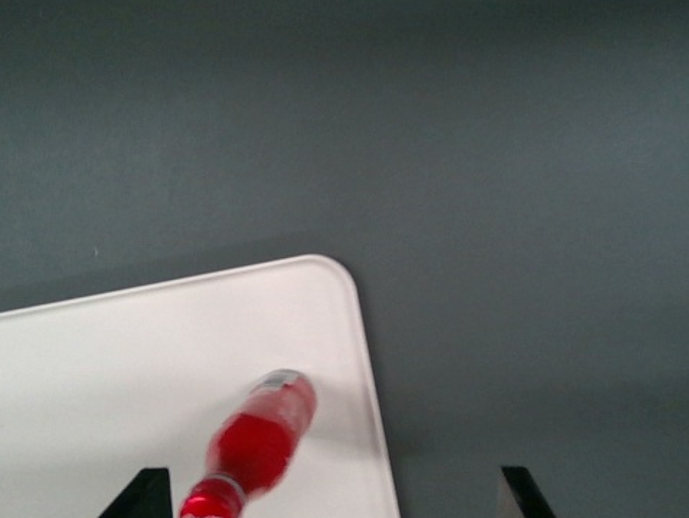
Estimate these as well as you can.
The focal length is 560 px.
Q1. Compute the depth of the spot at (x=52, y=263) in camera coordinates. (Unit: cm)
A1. About 44.2 cm.

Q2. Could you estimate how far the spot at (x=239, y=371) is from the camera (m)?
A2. About 0.434 m.

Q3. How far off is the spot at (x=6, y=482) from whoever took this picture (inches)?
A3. About 17.8 in.

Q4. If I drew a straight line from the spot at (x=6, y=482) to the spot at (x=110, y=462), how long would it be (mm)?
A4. About 90 mm.

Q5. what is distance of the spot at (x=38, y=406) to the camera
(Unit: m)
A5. About 0.446 m.

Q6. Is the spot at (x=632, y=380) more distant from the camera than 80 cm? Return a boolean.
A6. False

